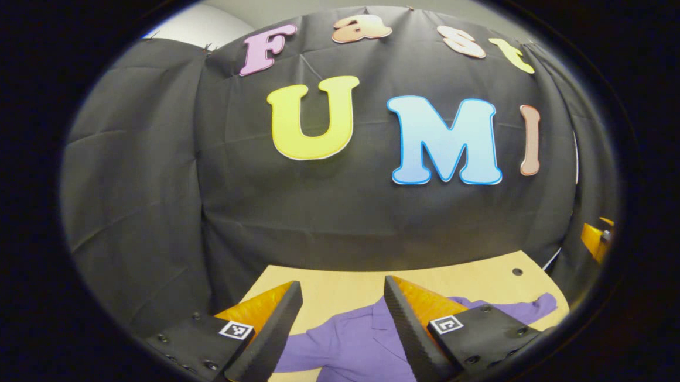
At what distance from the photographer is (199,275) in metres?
0.71

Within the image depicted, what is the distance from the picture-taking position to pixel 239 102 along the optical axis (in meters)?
0.69

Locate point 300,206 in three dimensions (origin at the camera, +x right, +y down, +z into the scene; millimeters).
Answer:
(-148, 66, 682)

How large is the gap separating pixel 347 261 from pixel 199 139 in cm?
98.8

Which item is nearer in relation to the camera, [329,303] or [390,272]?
[329,303]

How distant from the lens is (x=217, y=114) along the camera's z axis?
71.7cm

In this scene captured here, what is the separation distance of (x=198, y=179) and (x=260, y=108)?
544 millimetres

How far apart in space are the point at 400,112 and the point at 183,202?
42.36 inches

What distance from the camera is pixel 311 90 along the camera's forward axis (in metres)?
0.64

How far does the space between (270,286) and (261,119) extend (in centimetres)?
75.6

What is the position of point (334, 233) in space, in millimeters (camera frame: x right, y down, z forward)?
(-21, 177, 665)

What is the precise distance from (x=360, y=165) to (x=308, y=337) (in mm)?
630

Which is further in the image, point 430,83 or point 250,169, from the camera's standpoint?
point 250,169

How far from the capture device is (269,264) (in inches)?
29.57

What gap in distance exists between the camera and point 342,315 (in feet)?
1.38

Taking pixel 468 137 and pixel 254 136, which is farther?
pixel 254 136

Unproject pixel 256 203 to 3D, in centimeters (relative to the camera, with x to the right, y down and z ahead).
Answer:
(-34.7, 5.9, 72.1)

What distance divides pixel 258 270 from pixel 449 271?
2.808 ft

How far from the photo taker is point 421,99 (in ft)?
1.79

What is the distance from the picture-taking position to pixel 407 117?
0.56 metres

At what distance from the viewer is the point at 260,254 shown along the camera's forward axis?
0.75 meters
